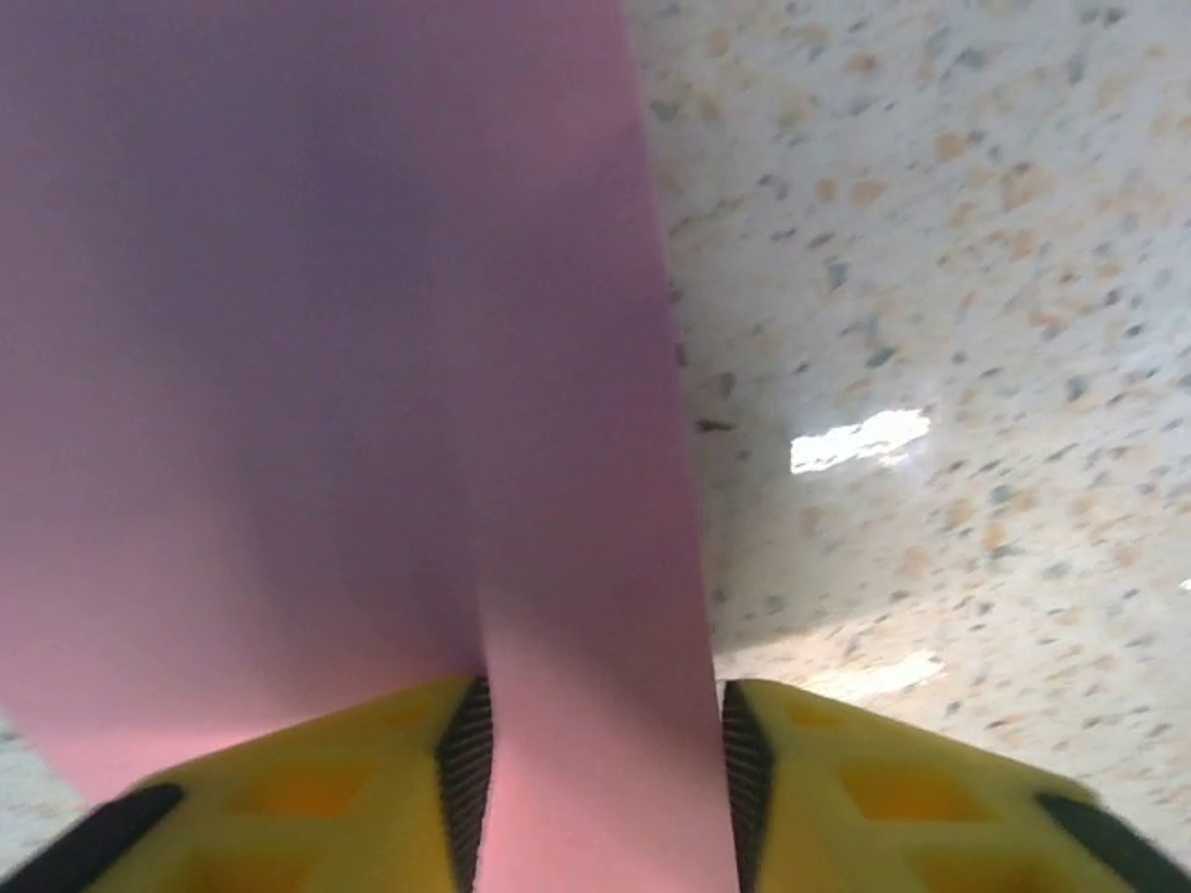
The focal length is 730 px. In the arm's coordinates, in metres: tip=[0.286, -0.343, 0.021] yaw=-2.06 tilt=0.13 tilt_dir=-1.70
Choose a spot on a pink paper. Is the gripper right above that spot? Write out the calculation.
Pink paper: pixel (341, 441)
Spot straight below the gripper: (598, 671)
Gap right in the image: about -0.030 m
Gap up in the image: about 0.036 m
Image right, in the arm's axes = (cos(yaw), sin(yaw)) = (cos(-2.06), sin(-2.06)) = (-0.470, -0.883)
Image up, in the arm's axes = (-sin(yaw), cos(yaw)) = (0.883, -0.470)
Move = gap right * image right + gap up * image up = -0.030 * (-0.470, -0.883) + 0.036 * (0.883, -0.470) = (0.046, 0.010) m
Target = tip + move = (0.286, -0.343) + (0.046, 0.010) = (0.332, -0.333) m
Length of the move = sqrt(0.046^2 + 0.010^2) = 0.047 m
Lined up (within 0.02 m)? 0.047 >= 0.02, so no
